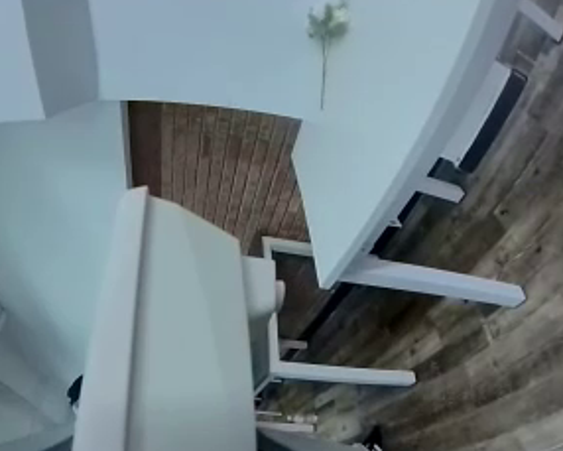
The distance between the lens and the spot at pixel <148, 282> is 4 in.
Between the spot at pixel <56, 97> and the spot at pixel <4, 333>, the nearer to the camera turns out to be the spot at pixel <56, 97>.
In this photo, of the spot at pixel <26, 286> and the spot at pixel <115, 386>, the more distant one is the spot at pixel <26, 286>.
